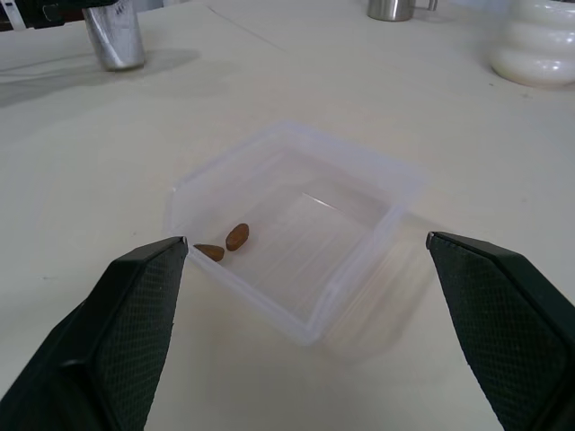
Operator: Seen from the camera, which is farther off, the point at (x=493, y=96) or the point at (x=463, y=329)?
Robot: The point at (x=493, y=96)
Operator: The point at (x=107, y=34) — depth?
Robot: 38.7cm
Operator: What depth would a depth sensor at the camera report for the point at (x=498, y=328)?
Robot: 7.2cm
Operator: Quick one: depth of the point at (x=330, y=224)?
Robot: 23.6cm
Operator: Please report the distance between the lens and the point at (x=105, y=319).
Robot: 6.1cm
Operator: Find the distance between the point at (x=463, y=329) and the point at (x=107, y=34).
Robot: 44.6cm
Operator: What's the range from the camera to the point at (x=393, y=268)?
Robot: 20.7cm
